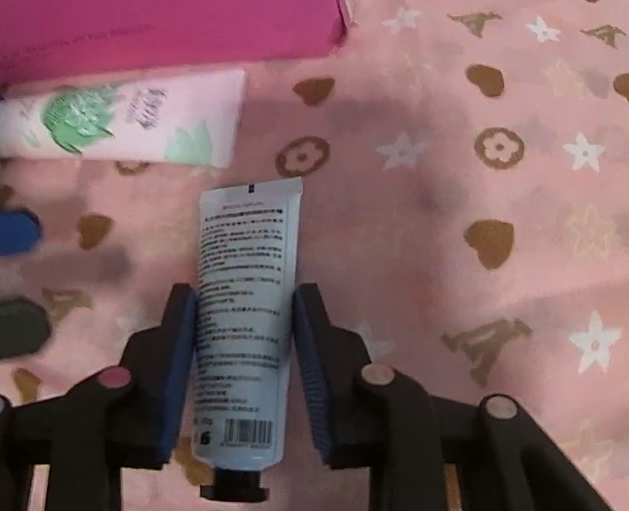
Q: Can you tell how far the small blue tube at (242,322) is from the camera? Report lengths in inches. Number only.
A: 4.4
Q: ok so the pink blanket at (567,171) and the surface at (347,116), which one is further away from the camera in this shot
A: surface at (347,116)
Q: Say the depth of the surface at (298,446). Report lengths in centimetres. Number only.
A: 11.8
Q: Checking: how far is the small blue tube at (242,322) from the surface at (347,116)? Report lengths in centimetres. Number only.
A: 9.7
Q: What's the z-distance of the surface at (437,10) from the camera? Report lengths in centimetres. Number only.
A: 18.0
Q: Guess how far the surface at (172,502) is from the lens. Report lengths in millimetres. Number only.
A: 114
